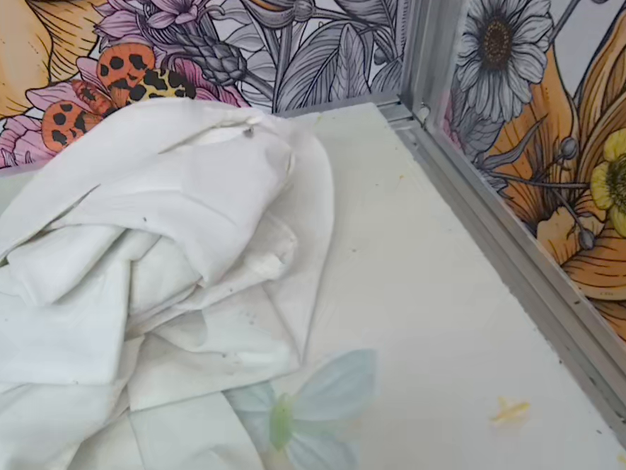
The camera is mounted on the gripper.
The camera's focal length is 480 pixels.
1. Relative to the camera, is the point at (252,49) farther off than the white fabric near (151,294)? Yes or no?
Yes
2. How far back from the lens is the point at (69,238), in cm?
23 cm
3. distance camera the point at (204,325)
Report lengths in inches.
10 in
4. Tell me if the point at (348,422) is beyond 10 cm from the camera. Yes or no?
Yes
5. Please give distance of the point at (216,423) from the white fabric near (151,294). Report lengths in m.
0.07 m
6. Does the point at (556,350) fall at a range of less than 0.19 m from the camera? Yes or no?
No
